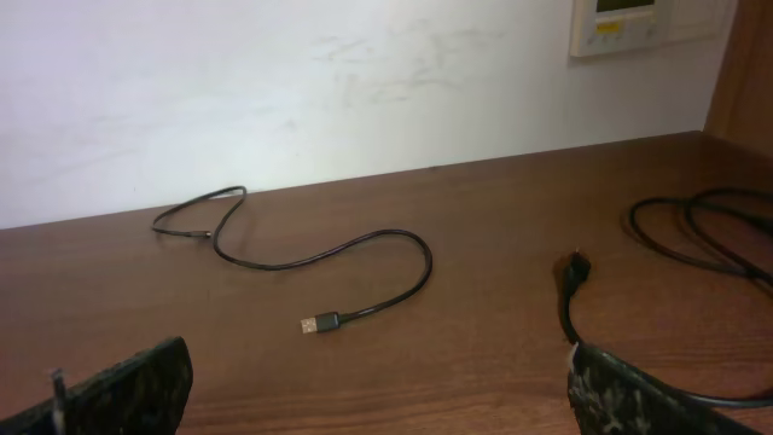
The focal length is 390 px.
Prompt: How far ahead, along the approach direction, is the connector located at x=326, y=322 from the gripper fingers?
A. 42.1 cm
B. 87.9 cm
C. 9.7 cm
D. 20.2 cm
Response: D

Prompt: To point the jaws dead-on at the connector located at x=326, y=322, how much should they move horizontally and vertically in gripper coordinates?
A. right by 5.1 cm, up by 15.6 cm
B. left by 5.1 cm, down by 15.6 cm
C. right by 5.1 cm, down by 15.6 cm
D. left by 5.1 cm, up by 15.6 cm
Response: B

